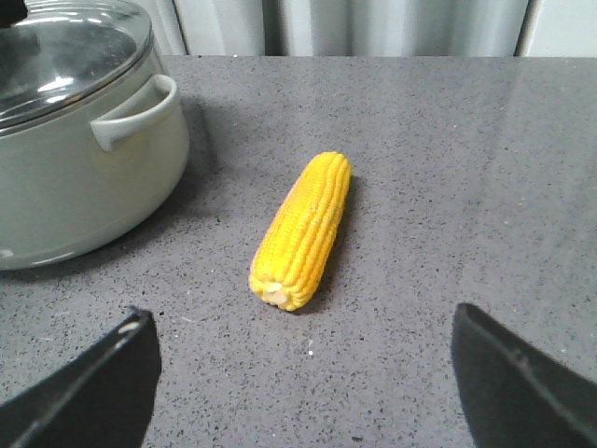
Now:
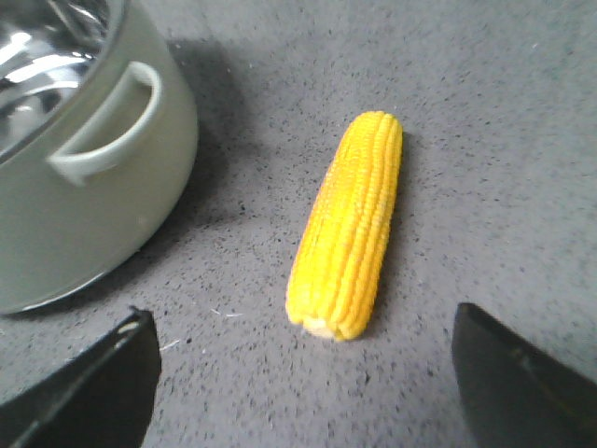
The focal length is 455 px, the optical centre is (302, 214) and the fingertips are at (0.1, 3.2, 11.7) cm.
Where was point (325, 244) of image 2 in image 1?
[284, 229]
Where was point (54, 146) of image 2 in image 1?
[93, 116]
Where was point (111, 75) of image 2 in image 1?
[137, 81]
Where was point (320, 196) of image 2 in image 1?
[283, 203]
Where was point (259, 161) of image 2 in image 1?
[235, 188]
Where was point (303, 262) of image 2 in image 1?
[266, 242]
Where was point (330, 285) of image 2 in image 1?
[286, 255]
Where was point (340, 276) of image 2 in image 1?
[294, 251]
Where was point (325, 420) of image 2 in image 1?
[273, 371]
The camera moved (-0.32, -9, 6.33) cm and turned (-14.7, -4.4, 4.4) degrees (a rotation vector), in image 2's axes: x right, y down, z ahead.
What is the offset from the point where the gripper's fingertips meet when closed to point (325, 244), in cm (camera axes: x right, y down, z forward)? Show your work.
In image 1: (284, 229)
Lens distortion: small
With the camera's turn undone = (284, 229) rotated by (14.7, 4.4, -4.4) degrees = (316, 111)
Shift in y = 111 - 244 = -133 px
Pixels from centre = 111 - 214 = -103 px
Depth = (focal length · move down - pixels from centre · move ahead) / shift = (455 · (-9) - (-103) · 6.33) / (-133) = (-4095 - (-651.99)) / (-133) = -3443.01 / (-133) = 25.9 cm
Right of the camera = (x - centre x) · depth / focal length = (325 - 302) · 25.9 / 455 = 1.3 cm
Down from the camera = (y - centre y) · depth / focal length = (244 - 214) · 25.9 / 455 = 1.7 cm
From the fingertips = (right, down, depth) - fingertips = (1.3, 1.7, 25.9) - (0.1, 3.2, 11.7) = (1.2, -1.5, 14.2) cm
Between the fingers? no
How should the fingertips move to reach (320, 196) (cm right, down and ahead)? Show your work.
In image 1: (283, 203)
Lens distortion: small
With the camera's turn undone = (283, 203) rotated by (14.7, 4.4, -4.4) degrees = (313, 83)
Shift in y = 83 - 196 = -113 px
Pixels from centre = 83 - 214 = -131 px
Depth = (focal length · move down - pixels from centre · move ahead) / shift = (455 · (-9) - (-131) · 6.33) / (-113) = (-4095 - (-829.23)) / (-113) = -3265.77 / (-113) = 28.9 cm
Right of the camera = (x - centre x) · depth / focal length = (320 - 302) · 28.9 / 455 = 1.1 cm
Down from the camera = (y - centre y) · depth / focal length = (196 - 214) · 28.9 / 455 = -1.1 cm
From the fingertips = (right, down, depth) - fingertips = (1.1, -1.1, 28.9) - (0.1, 3.2, 11.7) = (1.0, -4.3, 17.2) cm
Between the fingers? no
